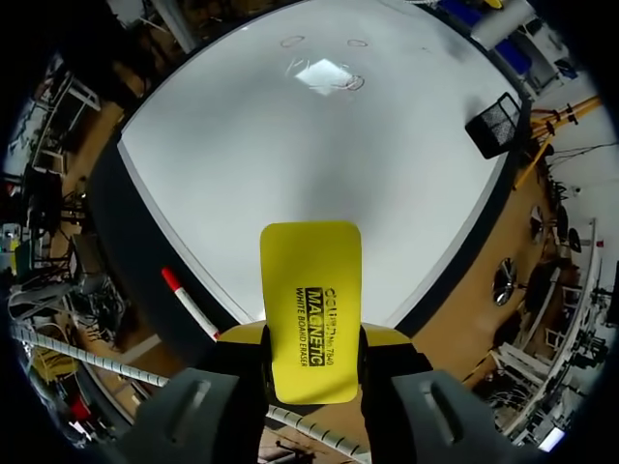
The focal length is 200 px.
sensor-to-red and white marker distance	0.229 meters.
